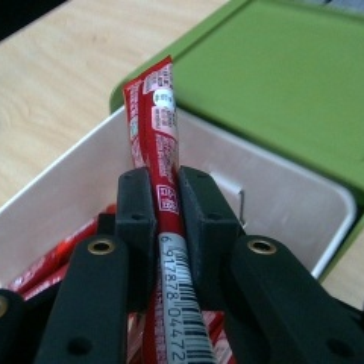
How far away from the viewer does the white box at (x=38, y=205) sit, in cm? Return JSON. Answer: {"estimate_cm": 17.7}
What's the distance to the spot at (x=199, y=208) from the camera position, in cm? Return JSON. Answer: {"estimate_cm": 8.2}
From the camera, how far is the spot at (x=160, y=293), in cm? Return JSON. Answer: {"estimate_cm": 7.6}
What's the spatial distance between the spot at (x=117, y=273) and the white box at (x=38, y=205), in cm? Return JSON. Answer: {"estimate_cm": 13.3}
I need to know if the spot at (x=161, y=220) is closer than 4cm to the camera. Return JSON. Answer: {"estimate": false}
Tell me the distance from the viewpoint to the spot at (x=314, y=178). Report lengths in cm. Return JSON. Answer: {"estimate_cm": 15.2}
